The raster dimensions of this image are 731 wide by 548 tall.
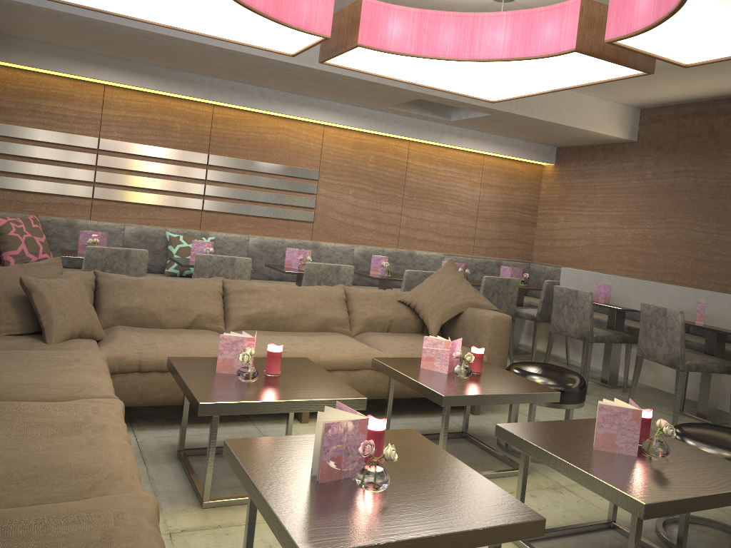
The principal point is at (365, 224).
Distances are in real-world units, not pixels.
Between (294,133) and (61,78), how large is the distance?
6.59ft

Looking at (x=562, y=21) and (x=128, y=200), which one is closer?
(x=562, y=21)

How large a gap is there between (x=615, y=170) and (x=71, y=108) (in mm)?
5111

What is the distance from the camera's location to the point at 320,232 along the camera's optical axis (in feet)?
20.2

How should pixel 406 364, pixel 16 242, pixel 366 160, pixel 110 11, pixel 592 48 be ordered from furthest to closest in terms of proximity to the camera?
pixel 366 160
pixel 16 242
pixel 406 364
pixel 110 11
pixel 592 48

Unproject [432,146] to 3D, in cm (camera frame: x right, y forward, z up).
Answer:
(71, 667, 82)

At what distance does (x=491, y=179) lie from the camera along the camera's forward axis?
7039 mm

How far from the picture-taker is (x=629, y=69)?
9.21 feet

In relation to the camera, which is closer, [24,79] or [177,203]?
[24,79]

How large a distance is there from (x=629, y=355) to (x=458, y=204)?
2.53 m

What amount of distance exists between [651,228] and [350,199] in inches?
113

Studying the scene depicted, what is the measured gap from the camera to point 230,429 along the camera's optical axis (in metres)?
3.13

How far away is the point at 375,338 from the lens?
3813 mm

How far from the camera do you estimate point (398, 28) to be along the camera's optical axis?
2947 mm

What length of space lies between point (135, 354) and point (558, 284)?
3.87 metres

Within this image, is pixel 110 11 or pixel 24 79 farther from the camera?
pixel 24 79

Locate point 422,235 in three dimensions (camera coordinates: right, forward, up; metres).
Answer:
(0.60, 6.67, -0.12)

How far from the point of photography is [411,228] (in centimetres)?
661

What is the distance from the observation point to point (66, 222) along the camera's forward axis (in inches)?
196

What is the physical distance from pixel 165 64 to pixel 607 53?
3.66 metres

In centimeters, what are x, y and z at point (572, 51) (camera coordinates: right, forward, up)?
(86, 261, 71)

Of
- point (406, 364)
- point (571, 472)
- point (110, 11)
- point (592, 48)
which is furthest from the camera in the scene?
point (406, 364)

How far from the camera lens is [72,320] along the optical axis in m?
2.93
